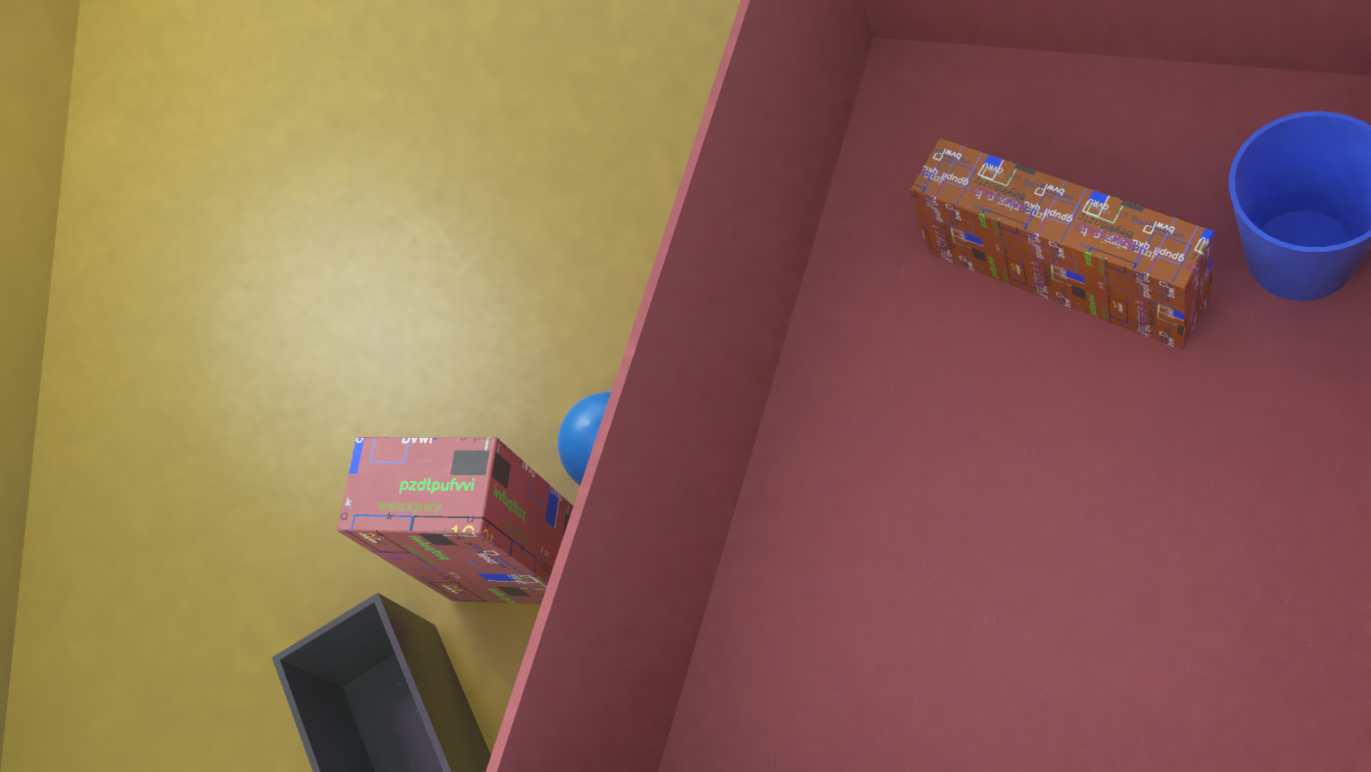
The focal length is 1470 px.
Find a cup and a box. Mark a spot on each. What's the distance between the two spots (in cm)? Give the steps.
Cup: pixel (1304, 203), depth: about 89.9 cm
Box: pixel (455, 515), depth: about 82.0 cm
Gap in the image plane: about 53.9 cm
Depth gap = 89.9 - 82.0 = 7.9 cm
Total distance = sqrt(gap in the image plane^2 + depth gap^2) = sqrt(53.9^2 + 7.9^2) = 54.5 cm
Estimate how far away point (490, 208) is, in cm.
109.4
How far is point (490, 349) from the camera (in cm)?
104.5
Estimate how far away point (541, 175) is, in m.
1.092
